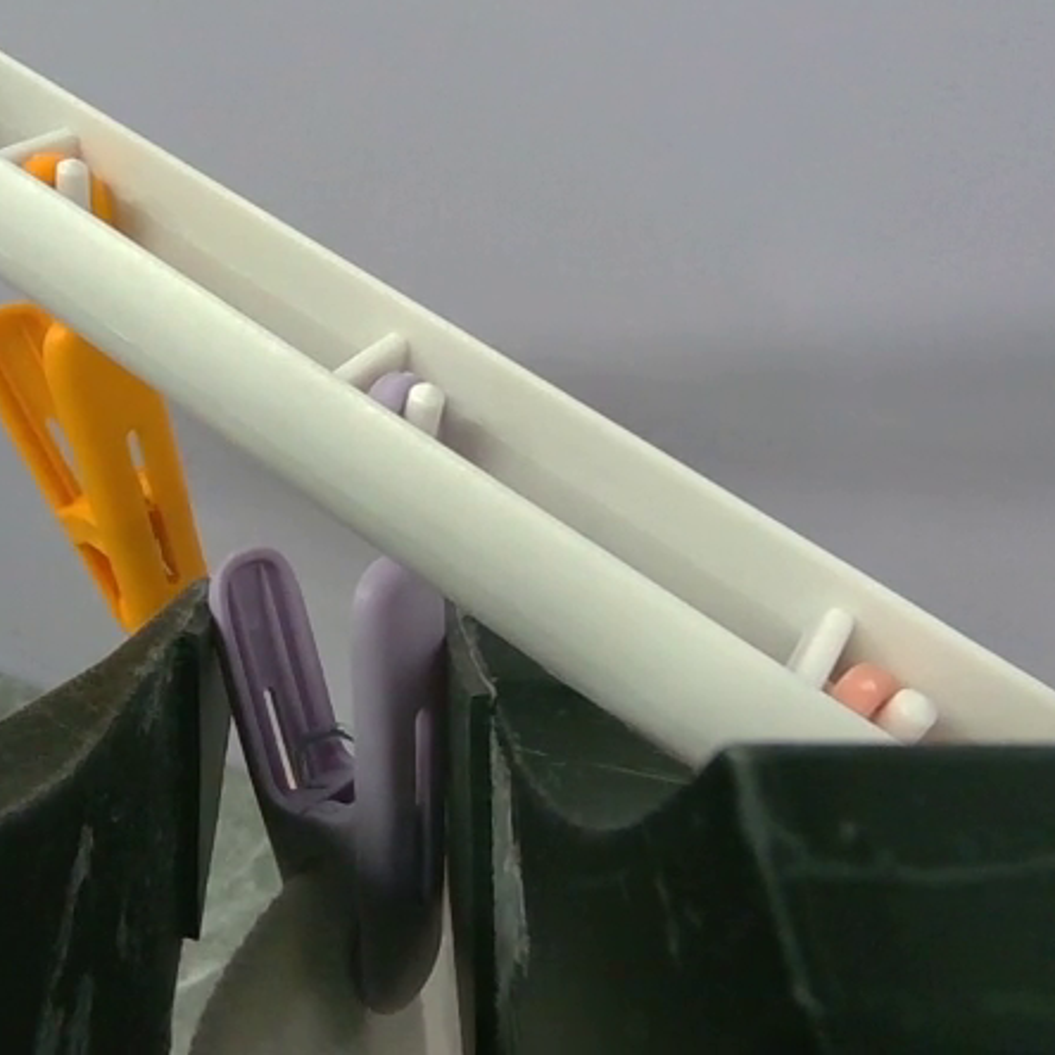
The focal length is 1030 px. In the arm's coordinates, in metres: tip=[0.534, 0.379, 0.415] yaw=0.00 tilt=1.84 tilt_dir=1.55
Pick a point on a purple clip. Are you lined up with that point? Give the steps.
Purple clip: pixel (398, 699)
Going straight down, the gripper lands at: (337, 609)
Error right in the image: about 0.009 m
Error up in the image: about -0.030 m
Image right, in the arm's axes = (cos(yaw), sin(yaw)) = (cos(0.00), sin(0.00)) = (1.000, 0.000)
Image up, in the arm's axes = (-sin(yaw), cos(yaw)) = (0.000, 1.000)
Move = error right * image right + error up * image up = 0.009 * (1.000, 0.000) + (-0.030) * (0.000, 1.000) = (0.009, -0.030) m
Target = tip + move = (0.534, 0.379) + (0.009, -0.030) = (0.543, 0.349) m
Length of the move = sqrt(0.009^2 + (-0.030)^2) = 0.031 m
Lined up (within 0.02 m)? 0.031 >= 0.02, so no
